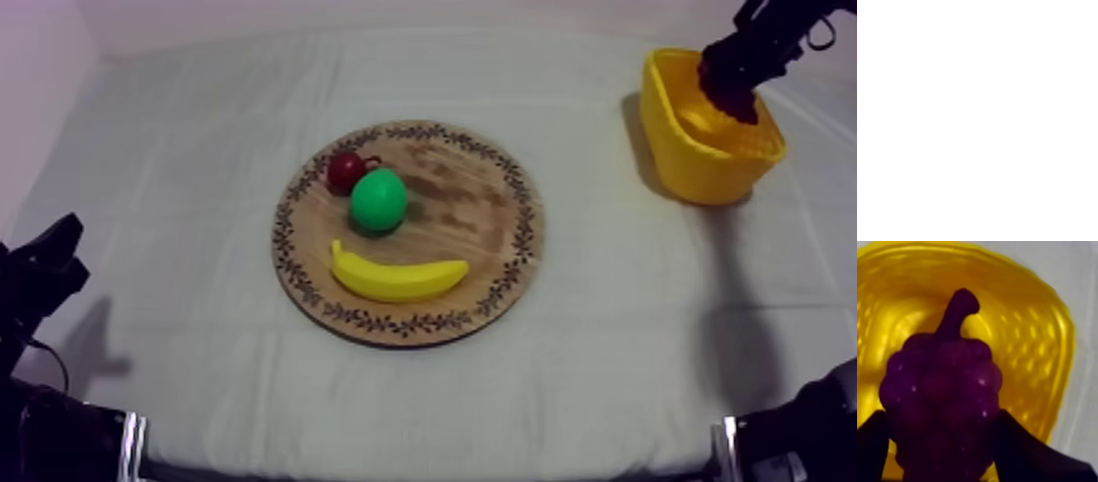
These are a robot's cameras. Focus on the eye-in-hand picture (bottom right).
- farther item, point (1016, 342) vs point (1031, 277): Point (1016, 342)
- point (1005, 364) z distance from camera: 0.25 m
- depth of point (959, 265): 0.18 m
